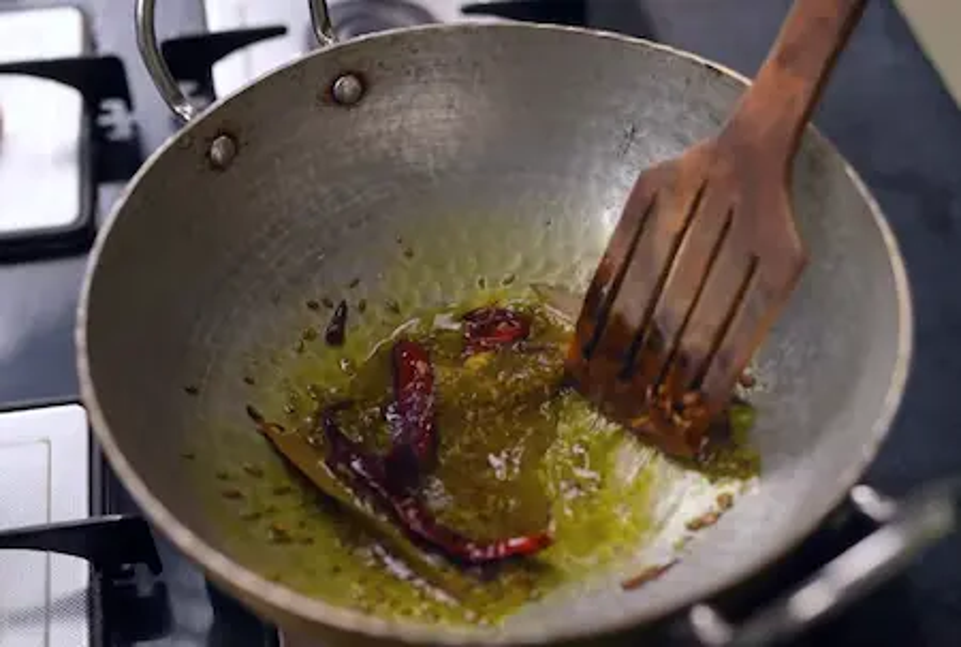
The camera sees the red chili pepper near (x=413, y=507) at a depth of 645 mm.
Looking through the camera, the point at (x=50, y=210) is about 749 mm away.
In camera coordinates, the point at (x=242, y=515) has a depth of 642 mm.
